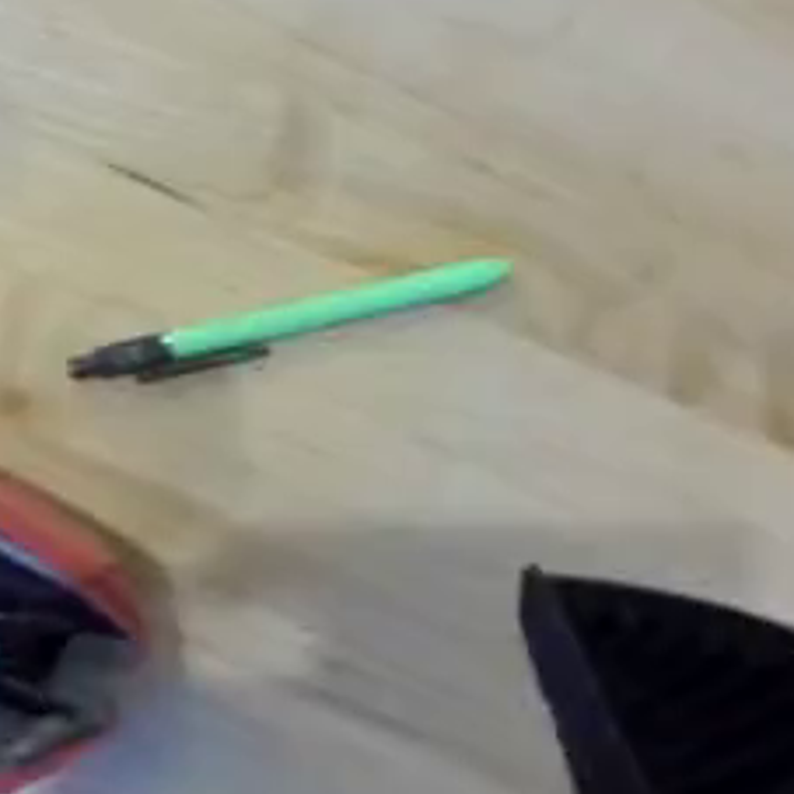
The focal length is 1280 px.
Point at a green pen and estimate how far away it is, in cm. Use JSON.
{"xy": [292, 316], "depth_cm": 41.3}
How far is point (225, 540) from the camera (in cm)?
41.5
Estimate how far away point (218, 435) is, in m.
0.417
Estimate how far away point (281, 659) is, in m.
0.412
